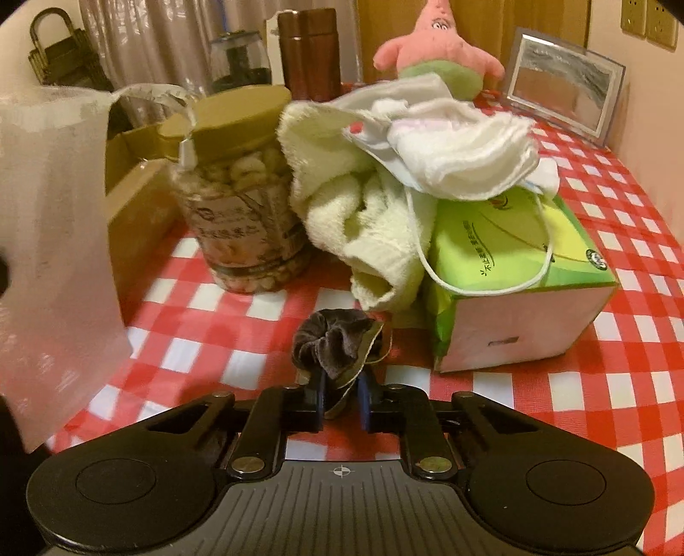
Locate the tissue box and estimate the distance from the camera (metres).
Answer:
[521,274], 0.124 metres

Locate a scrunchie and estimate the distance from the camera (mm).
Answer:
[331,342], 155 mm

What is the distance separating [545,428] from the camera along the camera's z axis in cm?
6.7

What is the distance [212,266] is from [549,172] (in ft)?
0.829

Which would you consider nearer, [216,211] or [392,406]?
[392,406]

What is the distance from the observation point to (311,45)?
0.446 meters

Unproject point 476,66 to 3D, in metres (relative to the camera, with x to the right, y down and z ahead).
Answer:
(0.240, -0.407, 0.421)

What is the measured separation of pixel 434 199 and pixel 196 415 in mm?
139

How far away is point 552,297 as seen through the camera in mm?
128

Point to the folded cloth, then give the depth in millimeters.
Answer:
(461, 154), 112 millimeters

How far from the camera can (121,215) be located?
0.773 feet

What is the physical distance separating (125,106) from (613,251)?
2.558 metres

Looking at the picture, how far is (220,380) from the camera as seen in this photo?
20.4cm

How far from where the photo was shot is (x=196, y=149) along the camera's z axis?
158mm

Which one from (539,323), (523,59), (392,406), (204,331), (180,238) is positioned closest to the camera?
(392,406)

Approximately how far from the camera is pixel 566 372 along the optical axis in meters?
0.176

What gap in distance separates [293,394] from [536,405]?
158 mm

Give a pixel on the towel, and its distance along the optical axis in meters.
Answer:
(363, 223), 0.179 meters

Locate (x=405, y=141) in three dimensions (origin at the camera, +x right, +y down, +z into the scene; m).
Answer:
(0.032, -0.076, 0.143)

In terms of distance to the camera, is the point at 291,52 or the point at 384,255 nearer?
the point at 384,255

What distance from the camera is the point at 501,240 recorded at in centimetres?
13.8
